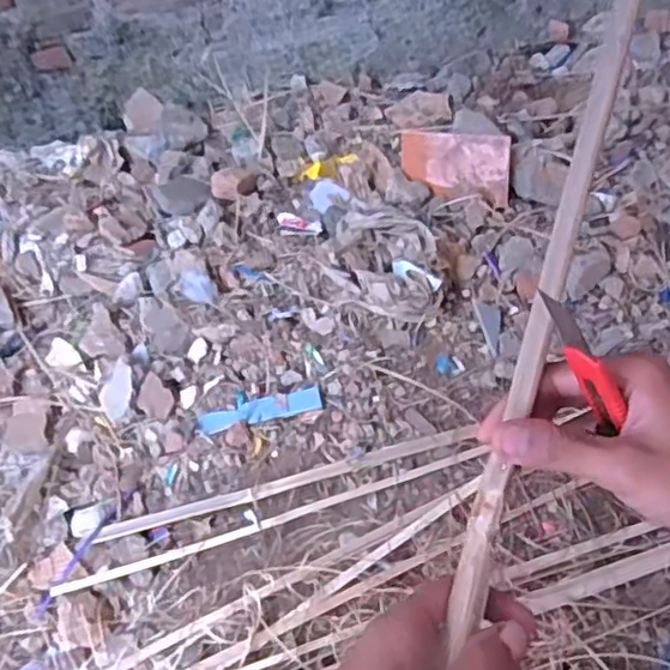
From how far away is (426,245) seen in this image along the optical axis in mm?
1165

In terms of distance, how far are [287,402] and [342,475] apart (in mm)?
155

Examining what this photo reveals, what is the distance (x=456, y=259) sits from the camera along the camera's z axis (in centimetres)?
119.4

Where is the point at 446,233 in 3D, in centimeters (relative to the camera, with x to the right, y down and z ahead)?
(19.6, -17.5, 123.2)

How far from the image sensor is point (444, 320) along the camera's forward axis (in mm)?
1165

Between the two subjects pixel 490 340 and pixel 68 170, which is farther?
pixel 68 170

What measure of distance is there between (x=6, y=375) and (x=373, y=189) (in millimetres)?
685

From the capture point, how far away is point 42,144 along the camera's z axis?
5.060 feet

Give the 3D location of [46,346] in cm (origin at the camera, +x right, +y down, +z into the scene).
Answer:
(-47.5, 2.4, 125.7)

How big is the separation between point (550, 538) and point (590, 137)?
708mm

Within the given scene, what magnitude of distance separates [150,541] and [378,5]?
1091 millimetres

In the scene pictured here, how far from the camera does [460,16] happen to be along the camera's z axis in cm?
147.7

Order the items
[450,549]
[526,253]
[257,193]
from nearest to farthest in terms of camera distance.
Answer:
[450,549]
[526,253]
[257,193]

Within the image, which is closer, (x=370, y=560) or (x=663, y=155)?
(x=370, y=560)

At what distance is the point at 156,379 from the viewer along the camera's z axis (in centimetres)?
116.2

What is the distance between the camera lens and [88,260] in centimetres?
132.6

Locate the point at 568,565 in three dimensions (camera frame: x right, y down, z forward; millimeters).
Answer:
(311, 306, 898)

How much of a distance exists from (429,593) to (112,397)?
2.967 ft

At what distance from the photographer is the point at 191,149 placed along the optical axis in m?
1.468

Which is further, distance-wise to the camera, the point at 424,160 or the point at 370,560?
the point at 424,160

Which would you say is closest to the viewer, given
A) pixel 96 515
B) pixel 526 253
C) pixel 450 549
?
pixel 450 549

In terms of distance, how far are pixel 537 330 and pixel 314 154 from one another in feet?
3.714

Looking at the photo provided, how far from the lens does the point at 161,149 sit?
1459 millimetres
